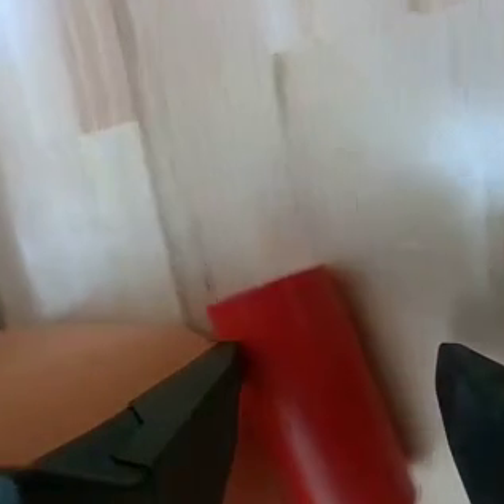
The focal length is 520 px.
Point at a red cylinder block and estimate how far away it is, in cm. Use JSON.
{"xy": [315, 409], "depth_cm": 11.0}
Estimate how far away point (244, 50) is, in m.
0.121
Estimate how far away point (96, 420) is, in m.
0.099
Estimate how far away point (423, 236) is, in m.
0.114
